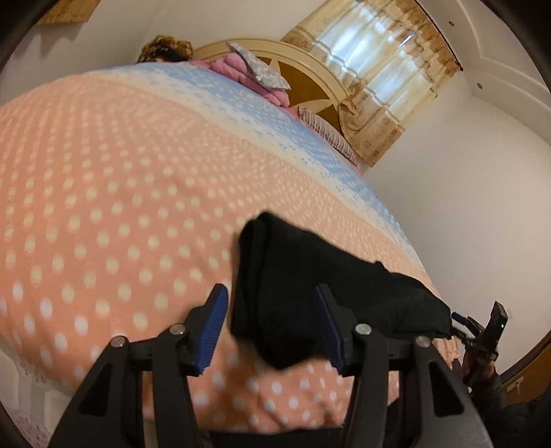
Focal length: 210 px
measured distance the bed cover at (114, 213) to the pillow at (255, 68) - 1299 mm
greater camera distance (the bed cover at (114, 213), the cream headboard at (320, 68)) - The cream headboard
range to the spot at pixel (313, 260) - 207 mm
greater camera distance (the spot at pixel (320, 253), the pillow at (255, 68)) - The pillow at (255, 68)
